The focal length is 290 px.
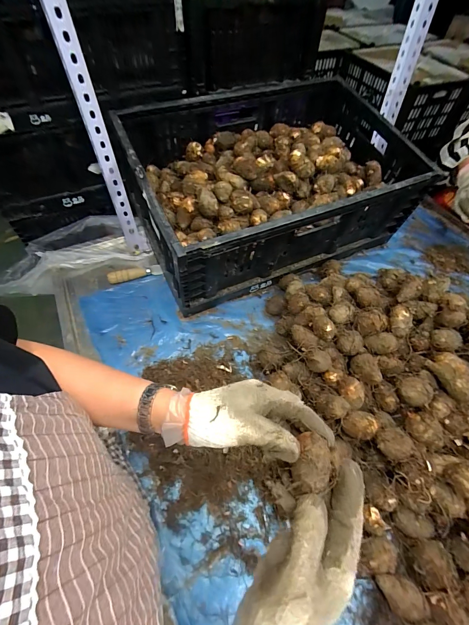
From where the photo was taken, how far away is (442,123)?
50.64 inches

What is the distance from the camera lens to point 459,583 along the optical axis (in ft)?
1.244

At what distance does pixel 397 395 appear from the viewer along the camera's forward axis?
465 millimetres

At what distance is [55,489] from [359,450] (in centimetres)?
44.2

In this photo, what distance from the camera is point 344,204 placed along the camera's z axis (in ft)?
1.773

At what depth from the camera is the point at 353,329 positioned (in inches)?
21.24

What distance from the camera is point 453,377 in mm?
445

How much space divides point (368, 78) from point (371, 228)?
104.5 cm

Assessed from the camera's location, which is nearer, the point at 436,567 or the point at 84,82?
the point at 436,567

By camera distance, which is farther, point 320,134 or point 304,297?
point 320,134

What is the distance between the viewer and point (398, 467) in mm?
430

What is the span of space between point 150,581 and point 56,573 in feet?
0.356

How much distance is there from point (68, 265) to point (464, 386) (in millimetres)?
832

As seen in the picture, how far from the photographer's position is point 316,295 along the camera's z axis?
626 mm

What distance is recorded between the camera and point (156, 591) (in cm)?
26.0

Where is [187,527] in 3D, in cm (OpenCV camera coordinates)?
(-7.1, 32.1, 43.7)

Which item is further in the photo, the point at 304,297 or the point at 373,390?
the point at 304,297

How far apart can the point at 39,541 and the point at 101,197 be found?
0.985 m

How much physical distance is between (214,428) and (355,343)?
0.327 metres

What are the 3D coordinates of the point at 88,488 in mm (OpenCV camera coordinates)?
(-120, 145, 241)

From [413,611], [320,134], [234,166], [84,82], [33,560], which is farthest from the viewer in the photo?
[320,134]

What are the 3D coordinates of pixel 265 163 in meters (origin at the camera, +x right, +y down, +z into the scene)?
(0.069, -0.336, 0.660)

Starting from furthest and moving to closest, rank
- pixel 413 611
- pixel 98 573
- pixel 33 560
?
pixel 413 611 → pixel 98 573 → pixel 33 560
